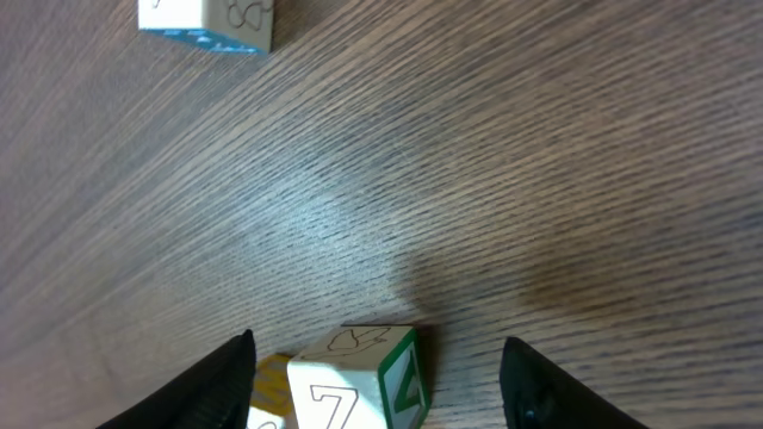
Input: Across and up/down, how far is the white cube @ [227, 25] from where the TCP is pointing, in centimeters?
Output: Just 4.6 cm left and 7.5 cm up.
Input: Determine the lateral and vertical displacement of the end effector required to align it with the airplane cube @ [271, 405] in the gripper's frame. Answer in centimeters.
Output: It's 3.4 cm left and 3.4 cm down in the gripper's frame.
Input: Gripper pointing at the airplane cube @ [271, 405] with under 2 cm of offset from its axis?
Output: no
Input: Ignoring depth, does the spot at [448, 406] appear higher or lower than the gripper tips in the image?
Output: The spot at [448, 406] is lower in the image.
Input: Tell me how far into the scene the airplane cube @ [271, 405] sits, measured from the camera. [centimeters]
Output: Roughly 12.1 cm from the viewpoint.
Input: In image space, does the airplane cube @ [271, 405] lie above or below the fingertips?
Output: The airplane cube @ [271, 405] appears below the fingertips in the 2D image.
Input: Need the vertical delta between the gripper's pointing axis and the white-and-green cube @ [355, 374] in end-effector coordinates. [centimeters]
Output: 1.0 cm down.
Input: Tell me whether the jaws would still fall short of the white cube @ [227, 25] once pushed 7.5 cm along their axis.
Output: no
